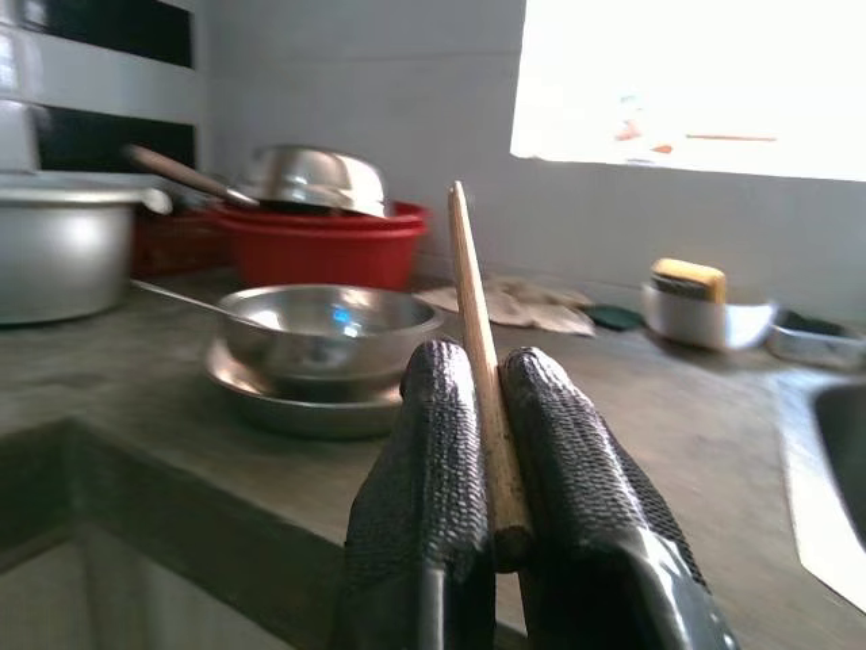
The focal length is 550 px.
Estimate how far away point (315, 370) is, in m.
0.323
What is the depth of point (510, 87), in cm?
77.3
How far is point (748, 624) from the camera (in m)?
0.219
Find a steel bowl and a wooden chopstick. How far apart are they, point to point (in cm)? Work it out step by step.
Steel bowl: pixel (284, 172), depth ≈ 64.4 cm
Wooden chopstick: pixel (509, 513), depth ≈ 6.6 cm
Offset in the image plane ≈ 27.0 cm
Depth offset = 64.4 − 6.6 = 57.8 cm
Straight-line distance = √(offset in the image plane² + depth offset²) = √(27.0² + 57.8²) = 63.8 cm
